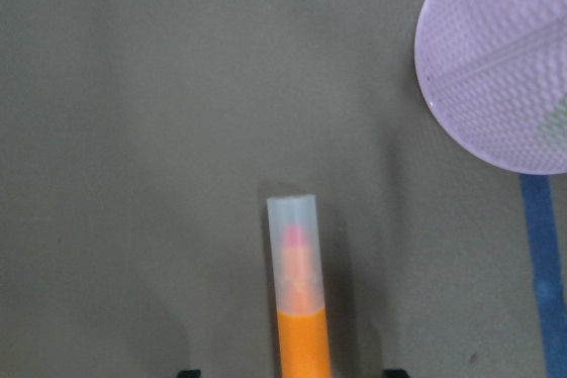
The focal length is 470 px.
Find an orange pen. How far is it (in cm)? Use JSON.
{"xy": [304, 353], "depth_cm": 14.7}
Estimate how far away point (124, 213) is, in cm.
16.1
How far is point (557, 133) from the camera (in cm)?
11.4
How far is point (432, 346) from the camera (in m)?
0.16
